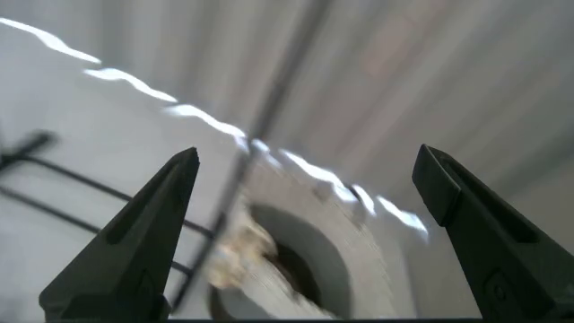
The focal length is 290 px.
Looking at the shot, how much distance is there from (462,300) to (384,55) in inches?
41.00

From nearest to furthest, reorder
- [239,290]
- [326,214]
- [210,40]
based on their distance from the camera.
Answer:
[239,290] < [326,214] < [210,40]

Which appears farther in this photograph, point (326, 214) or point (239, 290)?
point (326, 214)

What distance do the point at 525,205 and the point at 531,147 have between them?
0.34 meters

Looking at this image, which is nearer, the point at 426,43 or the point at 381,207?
the point at 426,43

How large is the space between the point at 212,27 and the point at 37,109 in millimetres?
783

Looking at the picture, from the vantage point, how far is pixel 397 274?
1.40 metres

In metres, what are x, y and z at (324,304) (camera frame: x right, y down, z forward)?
(0.126, 0.458, 0.920)

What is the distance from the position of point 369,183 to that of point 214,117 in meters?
0.93

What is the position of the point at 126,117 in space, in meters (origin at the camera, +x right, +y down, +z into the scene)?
(-0.727, -0.198, 1.317)

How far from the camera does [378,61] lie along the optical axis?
3.949 feet

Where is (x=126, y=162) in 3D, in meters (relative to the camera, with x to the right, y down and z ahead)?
(-0.645, 0.007, 1.170)

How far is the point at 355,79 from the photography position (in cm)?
125.5

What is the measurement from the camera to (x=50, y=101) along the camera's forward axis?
3.935 ft

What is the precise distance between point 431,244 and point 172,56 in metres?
1.56

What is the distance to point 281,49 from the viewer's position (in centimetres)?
124.1

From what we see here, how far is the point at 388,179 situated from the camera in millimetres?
1580

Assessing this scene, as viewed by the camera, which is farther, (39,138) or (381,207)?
(381,207)

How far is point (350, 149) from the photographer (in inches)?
59.26

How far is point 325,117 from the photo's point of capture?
4.602 ft

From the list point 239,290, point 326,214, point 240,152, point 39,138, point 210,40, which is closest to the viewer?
point 239,290

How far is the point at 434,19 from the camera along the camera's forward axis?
1.08 metres

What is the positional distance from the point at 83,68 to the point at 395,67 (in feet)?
4.79
